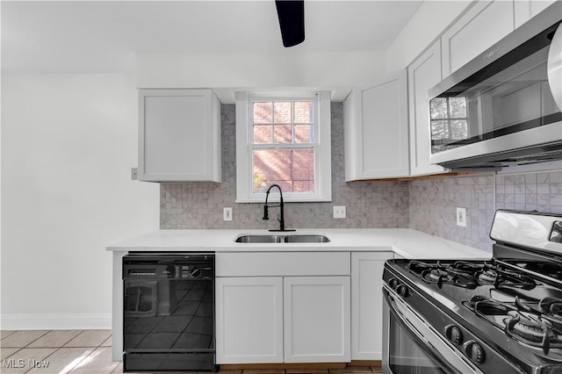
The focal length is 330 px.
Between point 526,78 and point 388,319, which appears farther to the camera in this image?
point 388,319

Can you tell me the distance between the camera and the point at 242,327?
2.05 meters

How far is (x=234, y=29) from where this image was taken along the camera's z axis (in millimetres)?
2176

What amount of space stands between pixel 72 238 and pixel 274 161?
1.92m

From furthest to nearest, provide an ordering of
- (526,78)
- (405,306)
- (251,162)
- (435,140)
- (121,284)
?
1. (251,162)
2. (121,284)
3. (435,140)
4. (405,306)
5. (526,78)

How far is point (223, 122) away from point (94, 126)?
1.16 metres

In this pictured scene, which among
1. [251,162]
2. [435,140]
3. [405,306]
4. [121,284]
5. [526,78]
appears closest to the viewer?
[526,78]

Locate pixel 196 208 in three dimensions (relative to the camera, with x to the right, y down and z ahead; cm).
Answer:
(-72, 18, 281)

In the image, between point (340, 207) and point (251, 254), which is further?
point (340, 207)

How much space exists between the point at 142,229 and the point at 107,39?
154 centimetres

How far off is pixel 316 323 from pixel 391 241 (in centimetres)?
71

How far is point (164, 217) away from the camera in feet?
9.20

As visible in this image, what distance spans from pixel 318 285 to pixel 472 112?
1.32 meters

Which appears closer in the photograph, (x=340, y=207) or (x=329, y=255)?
(x=329, y=255)

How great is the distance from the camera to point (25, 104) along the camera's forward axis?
2916 millimetres

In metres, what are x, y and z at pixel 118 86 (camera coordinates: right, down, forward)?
(-1.45, -0.89, 2.93)

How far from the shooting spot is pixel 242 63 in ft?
8.18

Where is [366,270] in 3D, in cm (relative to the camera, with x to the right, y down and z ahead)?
(54, 52, 206)

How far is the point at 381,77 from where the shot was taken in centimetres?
233

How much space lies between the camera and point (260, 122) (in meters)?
2.85

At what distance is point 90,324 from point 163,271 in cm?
145

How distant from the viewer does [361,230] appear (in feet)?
9.04

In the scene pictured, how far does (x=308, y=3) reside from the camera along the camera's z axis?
1.88 meters
